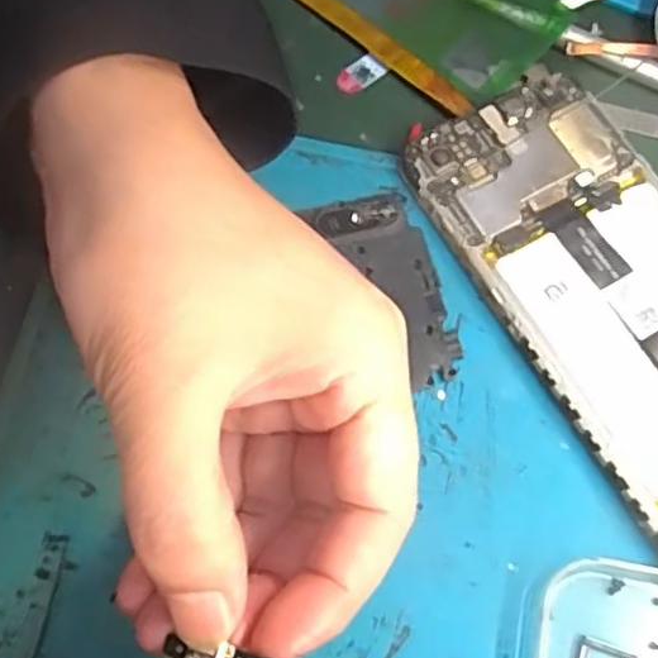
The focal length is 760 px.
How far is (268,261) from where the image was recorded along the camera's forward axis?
0.170 metres

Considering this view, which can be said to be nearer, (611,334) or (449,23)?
(611,334)

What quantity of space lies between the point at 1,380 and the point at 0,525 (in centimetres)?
4.3

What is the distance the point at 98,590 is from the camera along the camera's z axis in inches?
8.37

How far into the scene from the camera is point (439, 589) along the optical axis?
21.5 cm

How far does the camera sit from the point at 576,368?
0.227 m

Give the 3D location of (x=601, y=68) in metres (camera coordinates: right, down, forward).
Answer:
(0.101, -0.096, 0.276)

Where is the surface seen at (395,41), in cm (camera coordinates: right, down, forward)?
(2.5, -10.8, 28.2)

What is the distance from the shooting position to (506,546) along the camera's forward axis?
218mm

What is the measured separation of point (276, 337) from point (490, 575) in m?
0.101

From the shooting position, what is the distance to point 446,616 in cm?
21.2

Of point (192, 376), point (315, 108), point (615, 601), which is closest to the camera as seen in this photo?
point (192, 376)

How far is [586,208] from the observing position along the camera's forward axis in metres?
0.246

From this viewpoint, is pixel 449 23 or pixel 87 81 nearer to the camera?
pixel 87 81

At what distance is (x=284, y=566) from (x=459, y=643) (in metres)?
0.061

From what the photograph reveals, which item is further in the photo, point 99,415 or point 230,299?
point 99,415

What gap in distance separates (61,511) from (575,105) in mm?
211

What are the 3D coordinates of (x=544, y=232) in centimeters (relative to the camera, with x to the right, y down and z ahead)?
(7.0, -3.1, 24.2)

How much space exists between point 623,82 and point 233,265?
18.7 cm

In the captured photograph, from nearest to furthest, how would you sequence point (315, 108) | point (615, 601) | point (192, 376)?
point (192, 376) < point (615, 601) < point (315, 108)

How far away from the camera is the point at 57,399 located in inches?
8.97

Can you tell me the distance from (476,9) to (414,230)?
0.328 ft

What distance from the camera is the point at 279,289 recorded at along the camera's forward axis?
0.554 ft
